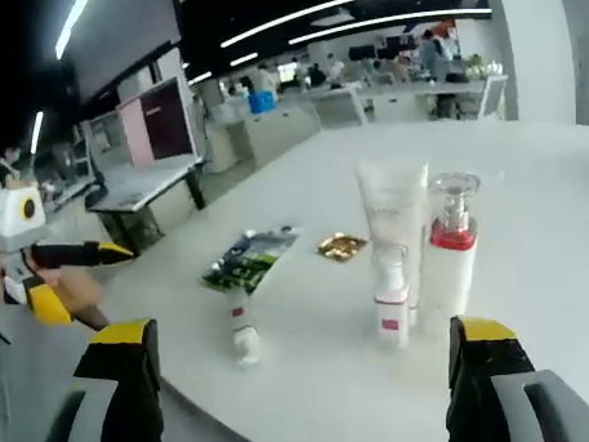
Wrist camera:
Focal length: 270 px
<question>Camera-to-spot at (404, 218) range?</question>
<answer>Looks like 8.0 inches.</answer>
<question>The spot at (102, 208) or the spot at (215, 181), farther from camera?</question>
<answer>My answer is the spot at (215, 181).</answer>
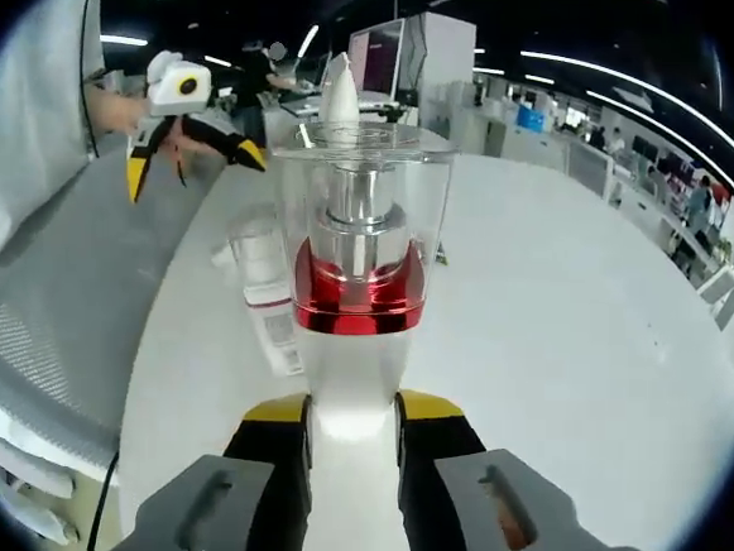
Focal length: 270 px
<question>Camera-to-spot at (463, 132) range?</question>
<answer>Looks like 124.2 inches.</answer>
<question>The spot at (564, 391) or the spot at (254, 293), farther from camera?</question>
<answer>My answer is the spot at (564, 391).</answer>
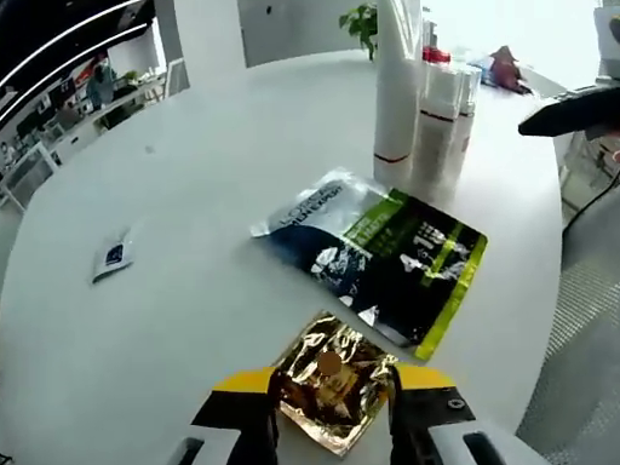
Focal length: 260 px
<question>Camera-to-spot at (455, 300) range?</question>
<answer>Looks like 5.7 inches.</answer>
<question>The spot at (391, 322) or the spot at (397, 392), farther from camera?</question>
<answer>My answer is the spot at (391, 322).</answer>
